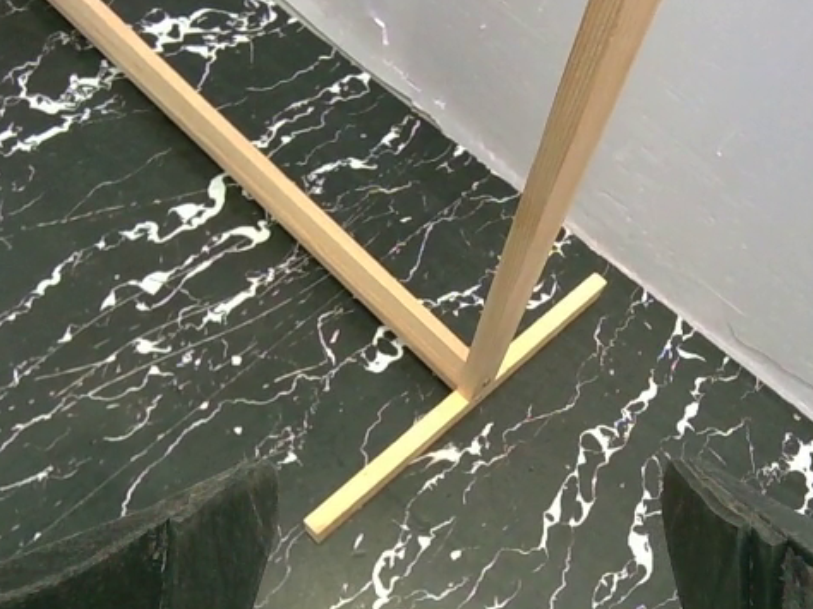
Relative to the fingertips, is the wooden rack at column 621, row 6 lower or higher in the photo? higher
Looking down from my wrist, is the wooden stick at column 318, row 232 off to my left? yes
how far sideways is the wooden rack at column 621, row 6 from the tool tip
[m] right by 0.043 metres
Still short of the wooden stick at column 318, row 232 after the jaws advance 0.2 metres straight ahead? yes
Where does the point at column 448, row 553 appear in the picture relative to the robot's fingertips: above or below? below
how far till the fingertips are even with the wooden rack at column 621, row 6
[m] 0.124 metres
